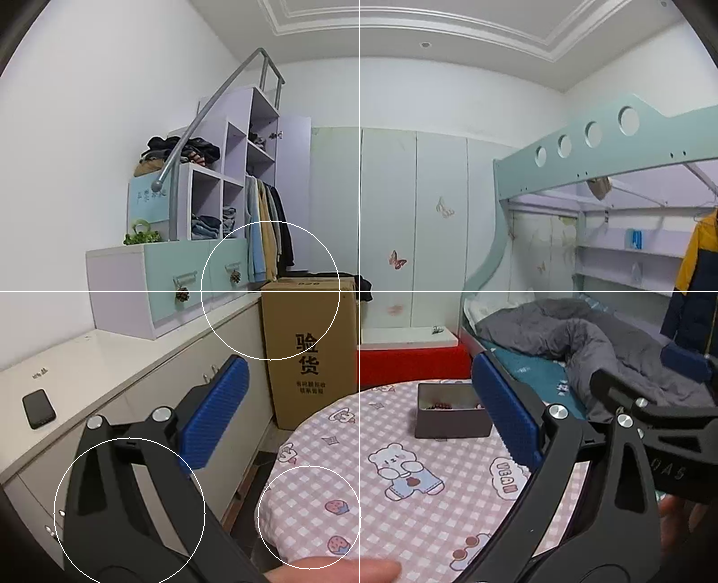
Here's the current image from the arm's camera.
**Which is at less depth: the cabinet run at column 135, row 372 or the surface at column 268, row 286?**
cabinet run at column 135, row 372

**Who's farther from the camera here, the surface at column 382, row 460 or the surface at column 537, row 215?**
surface at column 537, row 215

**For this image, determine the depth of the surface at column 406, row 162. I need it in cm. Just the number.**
185

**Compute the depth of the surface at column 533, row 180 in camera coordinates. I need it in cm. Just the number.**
134

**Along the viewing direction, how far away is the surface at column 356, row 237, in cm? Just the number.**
193

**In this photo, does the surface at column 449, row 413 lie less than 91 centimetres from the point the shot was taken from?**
yes

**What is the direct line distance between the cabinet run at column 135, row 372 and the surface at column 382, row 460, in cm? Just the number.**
57

